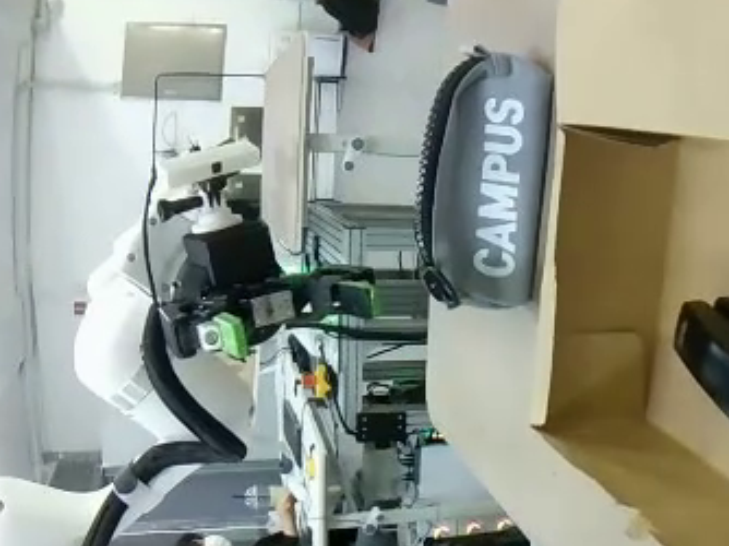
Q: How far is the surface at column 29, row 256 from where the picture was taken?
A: About 228.7 inches.
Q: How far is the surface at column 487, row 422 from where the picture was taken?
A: About 30.1 inches.
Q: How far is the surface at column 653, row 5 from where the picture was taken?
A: About 12.8 inches.
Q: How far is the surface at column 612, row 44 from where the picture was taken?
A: About 14.2 inches.
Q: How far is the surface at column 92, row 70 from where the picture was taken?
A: About 223.2 inches.
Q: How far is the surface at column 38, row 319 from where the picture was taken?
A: About 233.7 inches.
